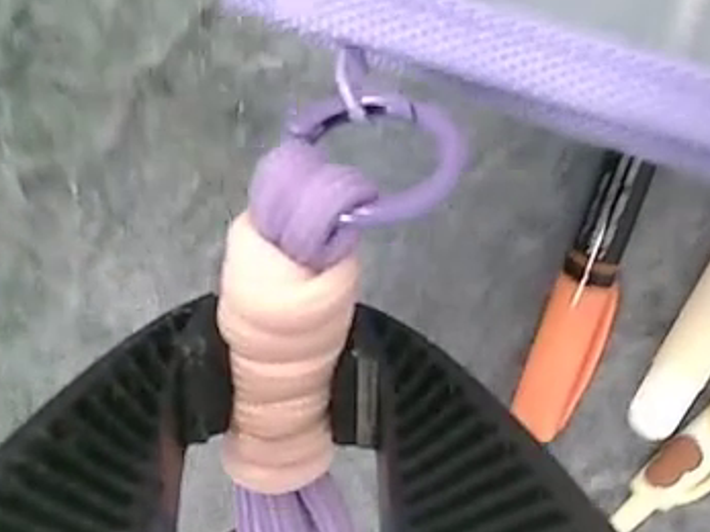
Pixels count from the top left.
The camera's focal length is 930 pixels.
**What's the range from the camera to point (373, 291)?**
around 21.8 cm

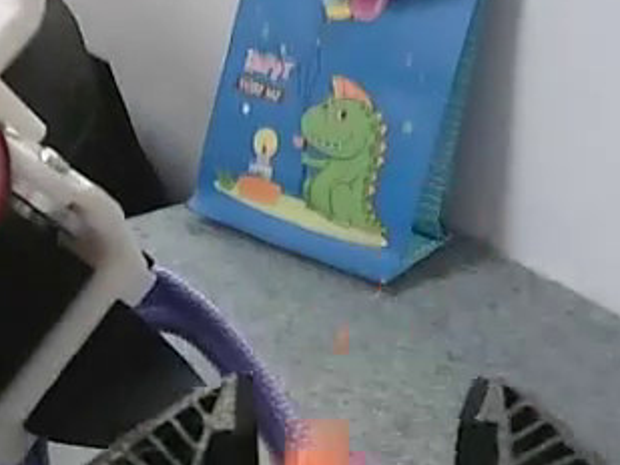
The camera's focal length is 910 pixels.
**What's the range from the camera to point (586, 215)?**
around 56.0 cm

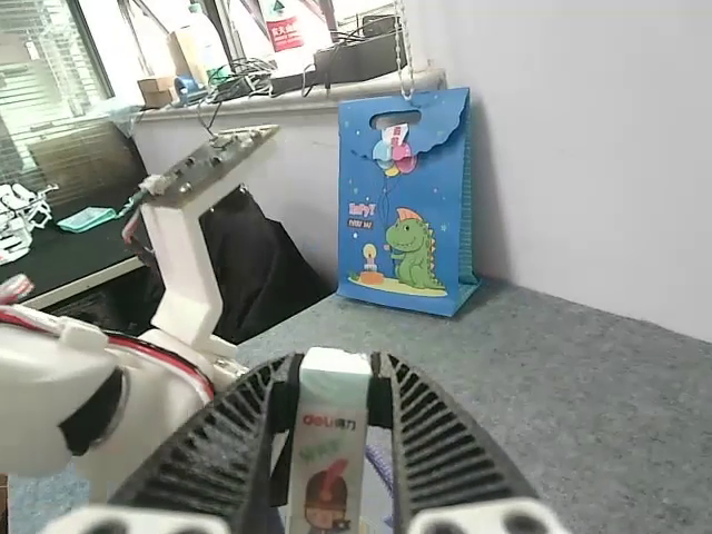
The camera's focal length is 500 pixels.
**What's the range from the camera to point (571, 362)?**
around 47.7 cm

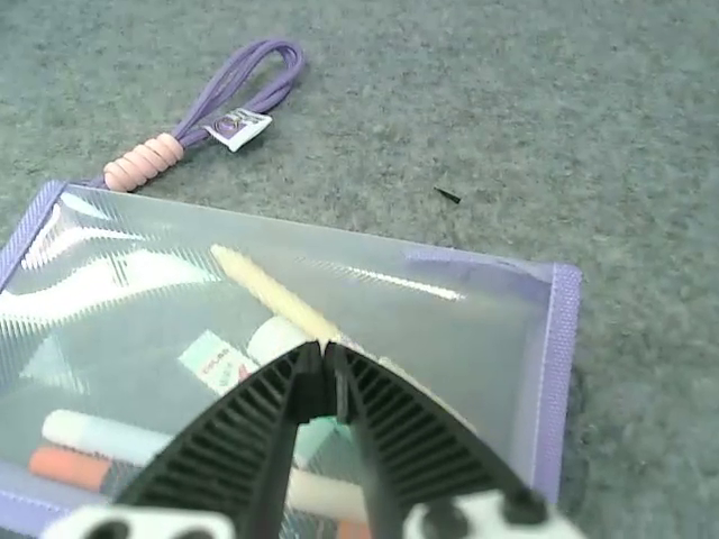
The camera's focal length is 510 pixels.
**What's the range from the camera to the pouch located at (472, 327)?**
around 18.4 cm

